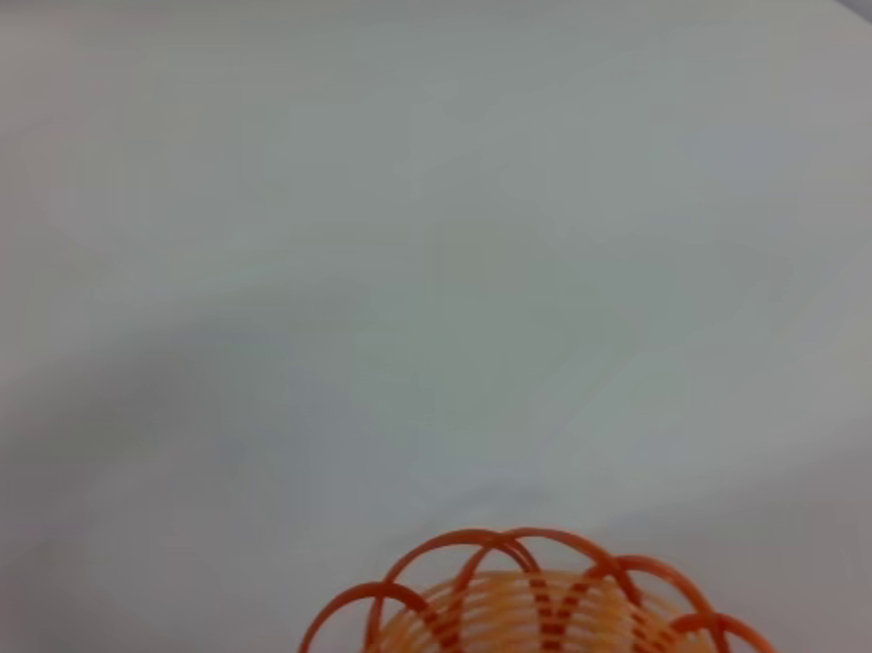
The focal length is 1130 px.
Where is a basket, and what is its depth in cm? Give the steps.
Position in the image: (503, 633)
Opposite edges: (302, 645), (769, 645)
Size in the image = 769 - 302 = 467 px
Real size: about 12.6 cm
Distance = focal length * real size / size in the image = 1130 * 12.6 / 467 = 30.5 cm
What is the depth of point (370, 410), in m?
0.383
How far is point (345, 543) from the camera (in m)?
0.347
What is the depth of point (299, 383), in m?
0.396
